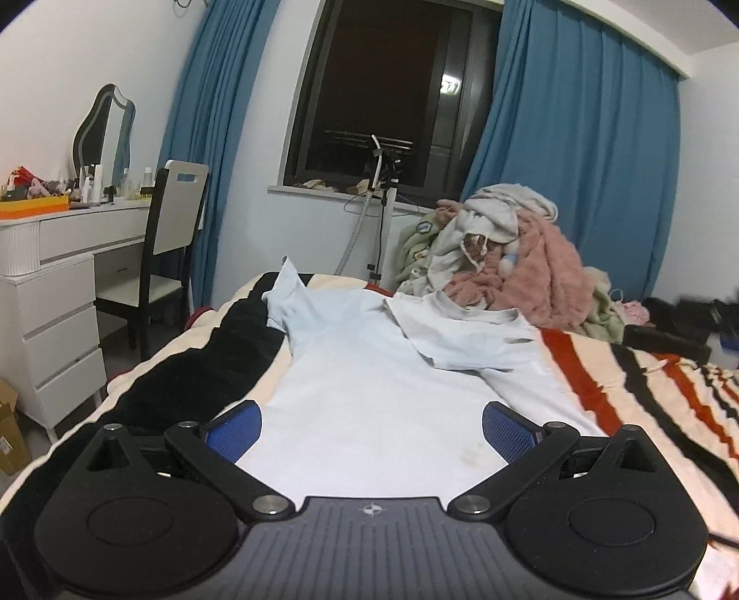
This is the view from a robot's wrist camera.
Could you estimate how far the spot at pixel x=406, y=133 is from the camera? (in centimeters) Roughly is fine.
172 centimeters

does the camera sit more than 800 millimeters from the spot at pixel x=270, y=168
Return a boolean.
true

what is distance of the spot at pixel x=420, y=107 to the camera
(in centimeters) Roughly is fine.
166 centimeters

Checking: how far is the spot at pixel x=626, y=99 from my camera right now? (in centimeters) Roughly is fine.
133 centimeters

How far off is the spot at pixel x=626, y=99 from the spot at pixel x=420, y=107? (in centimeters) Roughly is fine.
134 centimeters

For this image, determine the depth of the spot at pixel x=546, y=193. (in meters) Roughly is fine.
1.61 meters

